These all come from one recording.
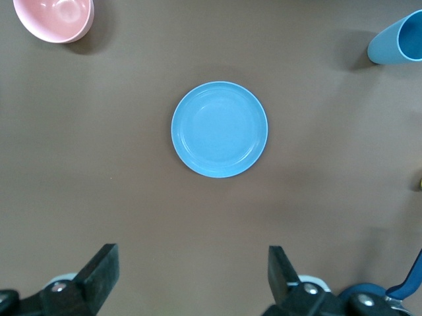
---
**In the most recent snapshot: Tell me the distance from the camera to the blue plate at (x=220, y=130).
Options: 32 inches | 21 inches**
21 inches

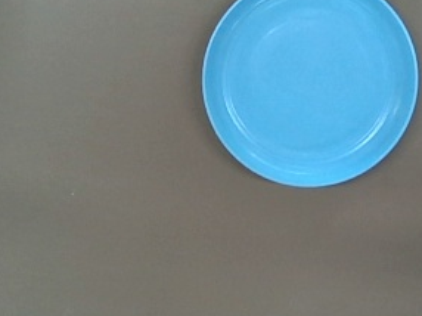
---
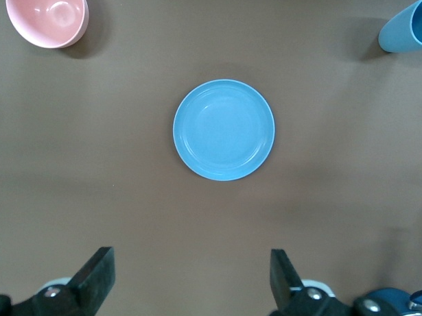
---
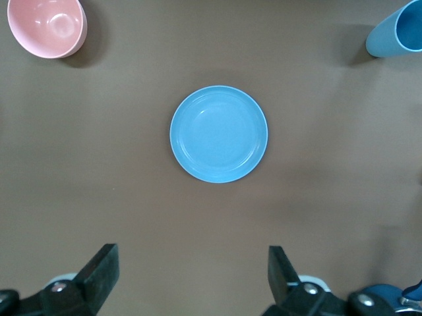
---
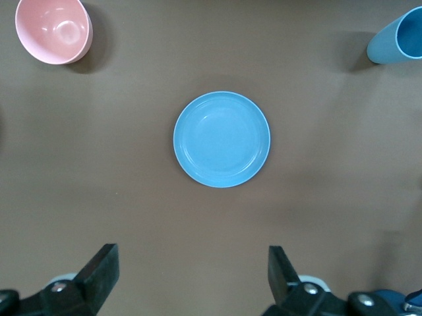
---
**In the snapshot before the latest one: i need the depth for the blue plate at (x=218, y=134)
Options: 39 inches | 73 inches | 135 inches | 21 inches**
21 inches

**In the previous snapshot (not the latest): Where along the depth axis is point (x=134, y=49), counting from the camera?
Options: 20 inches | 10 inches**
20 inches

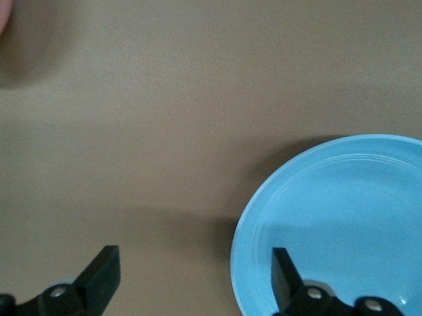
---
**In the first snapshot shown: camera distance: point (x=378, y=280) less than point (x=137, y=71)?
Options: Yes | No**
No

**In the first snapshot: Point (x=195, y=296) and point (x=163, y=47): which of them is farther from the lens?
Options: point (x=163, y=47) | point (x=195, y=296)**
point (x=195, y=296)

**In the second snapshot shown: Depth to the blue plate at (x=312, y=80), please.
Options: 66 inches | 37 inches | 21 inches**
21 inches

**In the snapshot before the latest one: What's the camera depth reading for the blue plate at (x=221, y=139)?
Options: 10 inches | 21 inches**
21 inches

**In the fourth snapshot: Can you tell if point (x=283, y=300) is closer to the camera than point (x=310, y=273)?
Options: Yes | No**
Yes

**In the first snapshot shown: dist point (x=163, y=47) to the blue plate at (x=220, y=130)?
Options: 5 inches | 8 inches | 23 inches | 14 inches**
8 inches

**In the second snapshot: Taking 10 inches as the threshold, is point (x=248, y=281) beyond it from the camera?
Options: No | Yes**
Yes

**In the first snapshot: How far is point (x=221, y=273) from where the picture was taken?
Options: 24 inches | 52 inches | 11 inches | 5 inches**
24 inches

